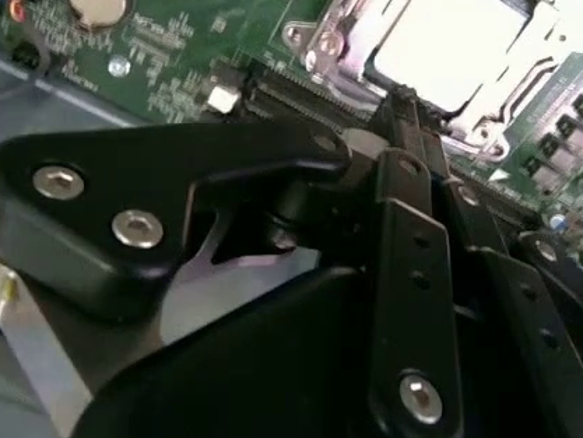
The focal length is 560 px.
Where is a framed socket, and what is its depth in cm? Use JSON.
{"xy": [336, 42], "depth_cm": 19.9}
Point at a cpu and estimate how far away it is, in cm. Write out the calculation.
Position in the image: (455, 35)
Endpoints: (403, 11), (497, 74)
Size in pixels = sqrt((497 - 403)^2 + (74 - 11)^2) = 113 px
Real size: about 4.2 cm
Distance from the camera = focal length * real size / size in pixels = 560 * 4.2 / 113 = 20.8 cm
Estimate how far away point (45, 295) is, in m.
0.069
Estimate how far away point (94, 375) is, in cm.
6.4
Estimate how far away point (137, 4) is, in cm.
19.9
